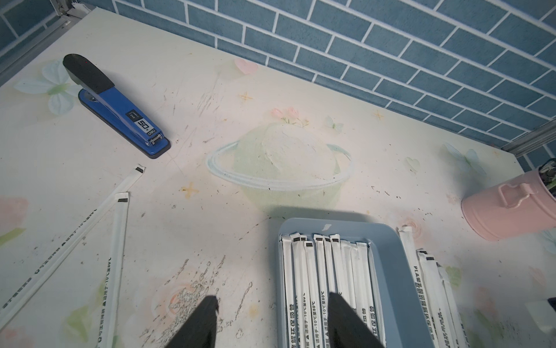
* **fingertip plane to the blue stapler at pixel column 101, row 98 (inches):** 8.4
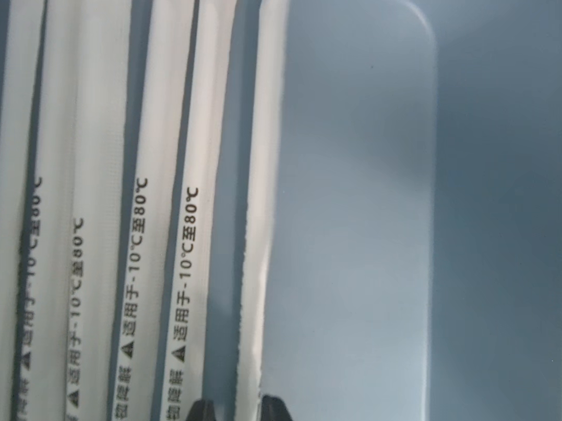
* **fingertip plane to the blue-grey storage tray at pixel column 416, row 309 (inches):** 1.4
